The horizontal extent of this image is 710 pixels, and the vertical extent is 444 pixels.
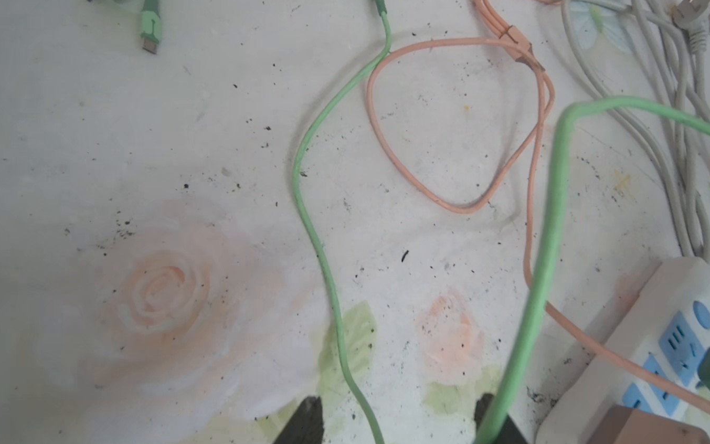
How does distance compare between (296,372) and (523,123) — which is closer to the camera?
(296,372)

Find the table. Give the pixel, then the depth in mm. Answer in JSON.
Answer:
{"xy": [73, 131], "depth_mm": 189}

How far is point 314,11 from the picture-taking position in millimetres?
234

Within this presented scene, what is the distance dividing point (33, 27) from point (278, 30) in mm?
116

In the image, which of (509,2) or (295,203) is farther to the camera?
(509,2)

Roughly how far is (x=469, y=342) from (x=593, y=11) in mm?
314

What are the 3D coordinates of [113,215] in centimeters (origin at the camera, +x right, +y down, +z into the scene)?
(-11.2, -0.3, 18.5)

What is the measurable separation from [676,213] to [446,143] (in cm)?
21.9

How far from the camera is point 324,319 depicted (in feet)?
0.636

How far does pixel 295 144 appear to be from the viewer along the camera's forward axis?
8.32 inches

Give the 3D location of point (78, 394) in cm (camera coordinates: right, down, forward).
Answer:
(-11.4, 6.8, 16.7)

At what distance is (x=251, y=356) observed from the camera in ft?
0.601

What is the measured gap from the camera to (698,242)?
0.265 m

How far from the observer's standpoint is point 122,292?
17.8 centimetres

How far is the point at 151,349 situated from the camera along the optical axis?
17.6 cm

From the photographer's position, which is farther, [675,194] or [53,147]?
[675,194]

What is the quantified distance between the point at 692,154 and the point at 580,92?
118 mm

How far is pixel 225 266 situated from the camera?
0.190 m
